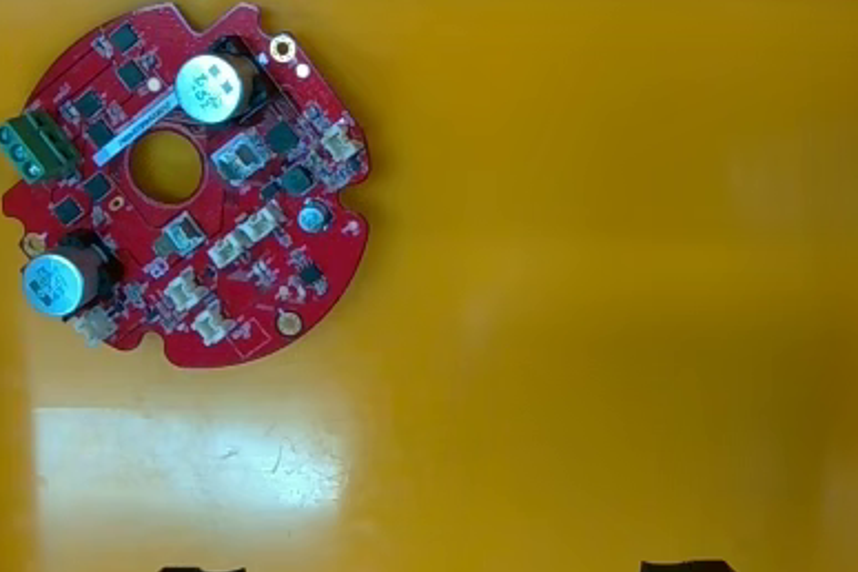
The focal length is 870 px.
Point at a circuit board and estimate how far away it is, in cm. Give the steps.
Pixel: (264, 238)
Opposite edges: (182, 16), (182, 364)
Size in the image = 364 − 16 = 348 px
Real size ≈ 8.8 cm
Depth = focal length × real size ÷ size in the image = 870 × 8.8 ÷ 348 = 22.0 cm
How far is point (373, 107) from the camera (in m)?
0.220
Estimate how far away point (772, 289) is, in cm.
23.8
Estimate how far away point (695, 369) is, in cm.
24.6
